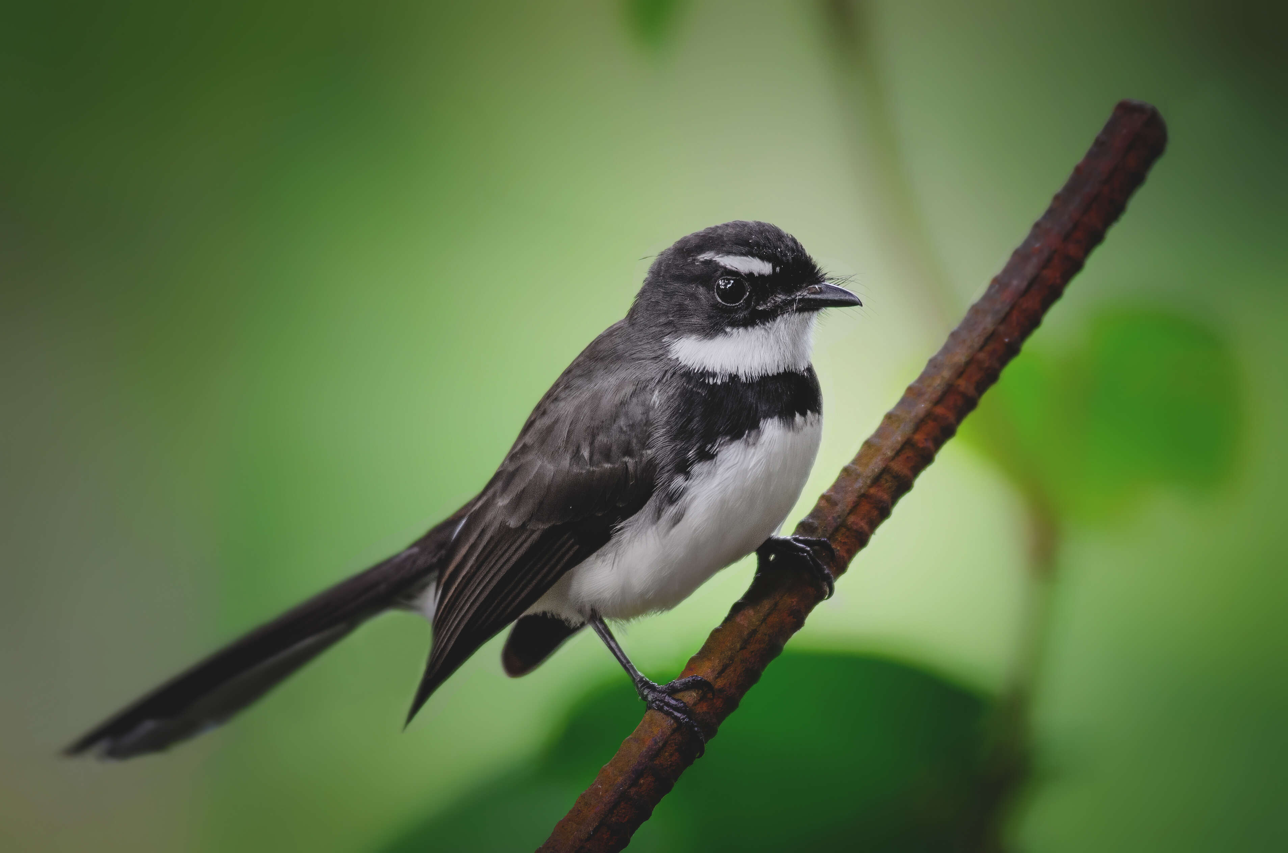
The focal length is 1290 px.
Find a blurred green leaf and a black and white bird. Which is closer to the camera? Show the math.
Blurred green leaf: pixel (1117, 414), depth ~ 29.9 cm
Black and white bird: pixel (589, 492), depth ~ 25.3 cm
Compare the depths: 25.3 < 29.9
Closer to the camera: black and white bird
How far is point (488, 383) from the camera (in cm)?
31.9
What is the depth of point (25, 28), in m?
0.304
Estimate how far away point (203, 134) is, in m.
0.322
